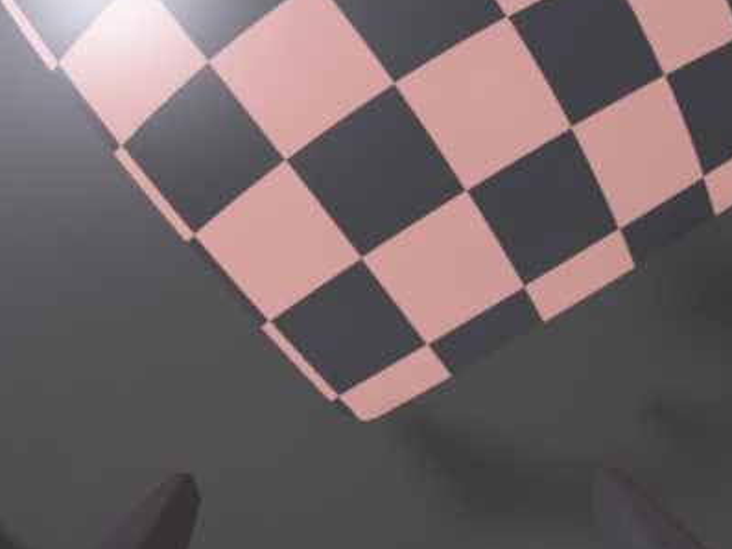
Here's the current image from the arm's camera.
<question>I'd like to know the vertical offset, gripper frame, from my fingers' line to pixel [264, 30]. Roughly is fine.</question>
<answer>The TCP, moving up or down in the tool frame to center on pixel [264, 30], needs to go 99 mm up.</answer>
<question>Which horizontal and vertical shift centers the end effector on pixel [200, 196]? Roughly is fine.</question>
<answer>Aiming the tool tip at pixel [200, 196] without moving forward requires 62 mm to the left and 49 mm up.</answer>
<question>How far away is pixel [39, 397] from the hand's fingertips? Roughly is fine.</question>
<answer>The straight-line distance between the gripper tips and pixel [39, 397] is 183 mm.</answer>
<question>Is pixel [264, 30] found on the right side of the jaws from the camera's view? Reply YES or NO.</question>
<answer>NO</answer>
<question>Tell me the along-axis distance from the gripper's tips to pixel [200, 196]. Roughly is fine.</question>
<answer>In the pointing direction, the distance still to close between the jaws and pixel [200, 196] is 74 mm.</answer>
